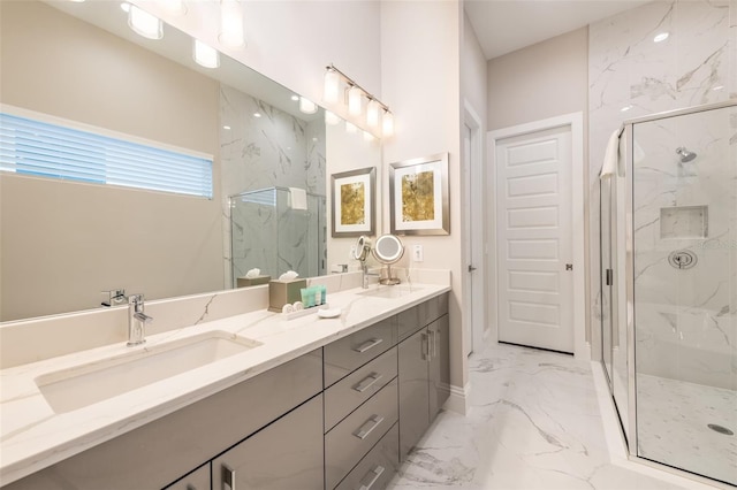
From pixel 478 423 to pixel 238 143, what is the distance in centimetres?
211

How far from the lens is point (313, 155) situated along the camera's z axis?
67.5 inches

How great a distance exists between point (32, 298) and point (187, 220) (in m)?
0.46

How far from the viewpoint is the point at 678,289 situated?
6.43ft

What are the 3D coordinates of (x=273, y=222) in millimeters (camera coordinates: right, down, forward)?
(-477, -113, 1473)

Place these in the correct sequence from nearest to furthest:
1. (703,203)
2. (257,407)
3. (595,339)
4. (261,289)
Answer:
(257,407), (261,289), (703,203), (595,339)

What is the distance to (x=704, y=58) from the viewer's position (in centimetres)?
227

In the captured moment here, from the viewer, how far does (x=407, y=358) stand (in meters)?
1.45

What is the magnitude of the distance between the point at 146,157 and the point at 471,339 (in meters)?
2.91

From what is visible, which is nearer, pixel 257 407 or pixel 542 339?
pixel 257 407

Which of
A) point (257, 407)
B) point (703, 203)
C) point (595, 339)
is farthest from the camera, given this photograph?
point (595, 339)

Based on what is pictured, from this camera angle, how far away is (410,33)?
2199 millimetres

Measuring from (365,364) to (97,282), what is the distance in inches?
36.7

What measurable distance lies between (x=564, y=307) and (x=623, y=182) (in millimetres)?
1512

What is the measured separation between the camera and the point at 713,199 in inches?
76.8

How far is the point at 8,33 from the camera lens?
79 centimetres

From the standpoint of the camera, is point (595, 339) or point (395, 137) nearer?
point (395, 137)

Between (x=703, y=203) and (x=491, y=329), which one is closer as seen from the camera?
(x=703, y=203)

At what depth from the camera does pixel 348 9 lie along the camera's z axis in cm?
201

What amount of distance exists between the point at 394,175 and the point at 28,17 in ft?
5.98

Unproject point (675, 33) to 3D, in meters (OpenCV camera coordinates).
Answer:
(2.48, -1.71, 2.37)

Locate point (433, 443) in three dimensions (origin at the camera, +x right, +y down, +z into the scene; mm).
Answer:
(374, 1141, 1685)

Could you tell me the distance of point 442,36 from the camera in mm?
2033
